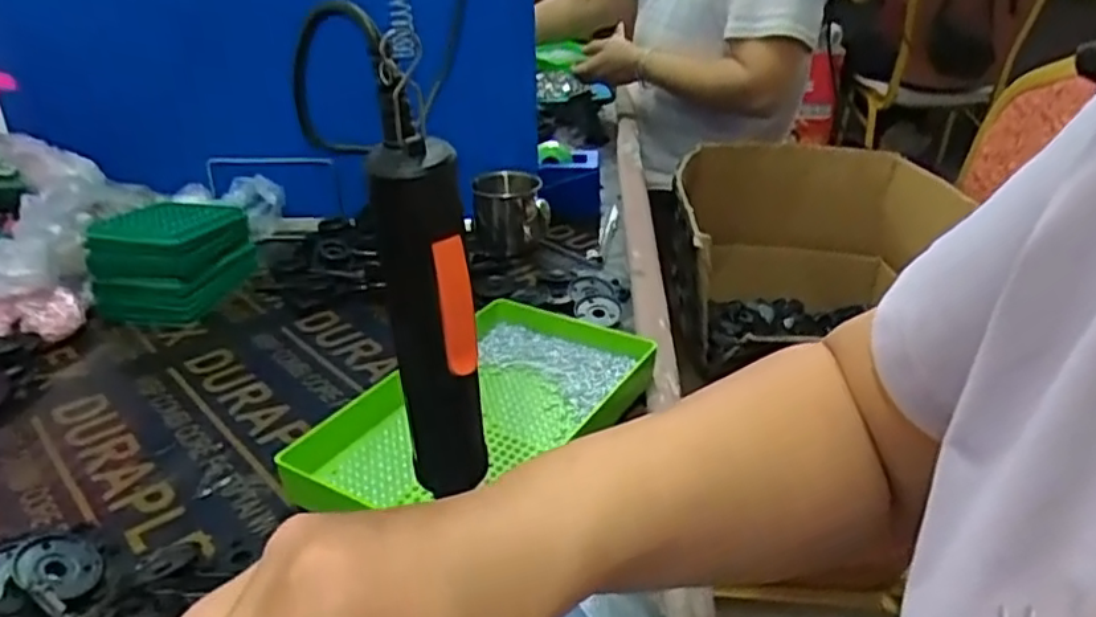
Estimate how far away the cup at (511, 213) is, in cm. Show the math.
Endpoints: (511, 170), (511, 256)
Real size ≈ 9.3 cm
Size in pixels = 256 − 170 = 86 px
Focal length ≈ 790 px
Depth = focal length × real size ÷ size in pixels = 790 × 9.3 ÷ 86 = 85.4 cm
